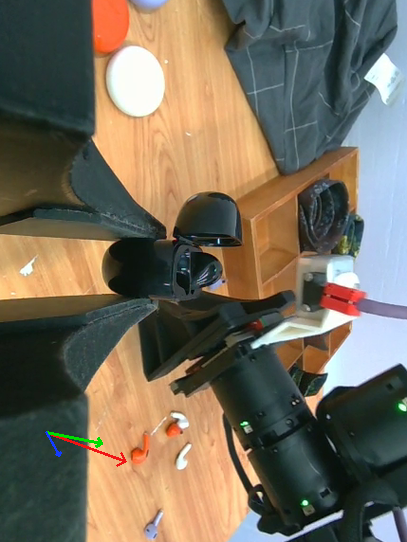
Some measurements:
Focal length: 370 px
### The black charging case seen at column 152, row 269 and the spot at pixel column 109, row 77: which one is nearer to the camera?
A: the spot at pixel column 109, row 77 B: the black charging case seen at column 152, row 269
B

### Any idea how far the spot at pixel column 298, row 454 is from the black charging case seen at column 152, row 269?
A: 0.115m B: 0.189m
B

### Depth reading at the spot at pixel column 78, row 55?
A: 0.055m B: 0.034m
B

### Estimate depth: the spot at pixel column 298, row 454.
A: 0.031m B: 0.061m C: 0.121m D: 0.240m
D

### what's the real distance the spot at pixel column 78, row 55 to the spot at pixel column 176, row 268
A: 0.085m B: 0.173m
A

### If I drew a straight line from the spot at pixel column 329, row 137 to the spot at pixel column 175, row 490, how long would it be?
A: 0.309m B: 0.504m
B

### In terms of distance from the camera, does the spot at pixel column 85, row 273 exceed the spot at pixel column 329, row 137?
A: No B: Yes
A

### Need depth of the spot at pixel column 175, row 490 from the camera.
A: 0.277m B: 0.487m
B

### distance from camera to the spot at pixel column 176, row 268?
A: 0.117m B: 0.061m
A

